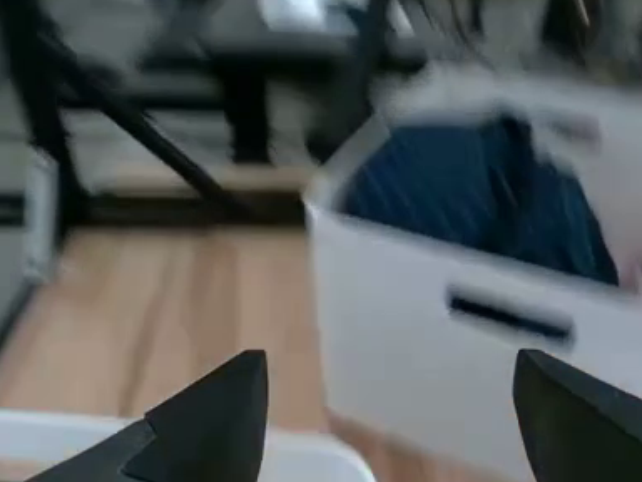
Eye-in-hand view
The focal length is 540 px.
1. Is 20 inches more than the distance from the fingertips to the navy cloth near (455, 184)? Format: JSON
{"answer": true}
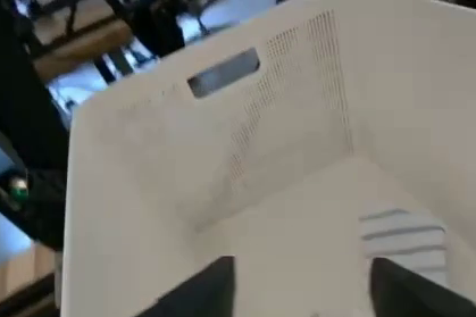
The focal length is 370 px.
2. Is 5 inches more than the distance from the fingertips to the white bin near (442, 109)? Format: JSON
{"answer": false}
